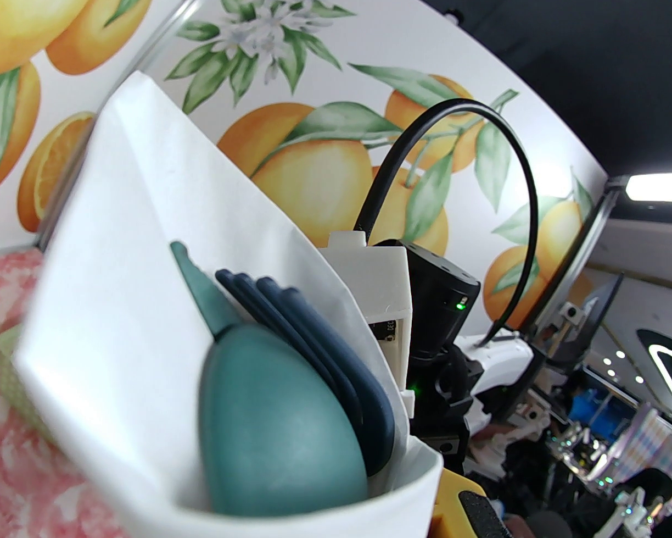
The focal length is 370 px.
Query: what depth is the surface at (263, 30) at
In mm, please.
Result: Roughly 619 millimeters
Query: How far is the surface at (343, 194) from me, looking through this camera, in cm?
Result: Roughly 68.0 centimeters
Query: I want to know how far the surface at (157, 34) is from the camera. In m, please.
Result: Roughly 0.573 meters
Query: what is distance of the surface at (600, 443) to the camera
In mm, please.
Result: Roughly 2389 millimeters
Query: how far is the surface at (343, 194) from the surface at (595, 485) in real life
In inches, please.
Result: Roughly 126.3 inches
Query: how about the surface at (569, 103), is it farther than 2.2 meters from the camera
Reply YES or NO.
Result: YES
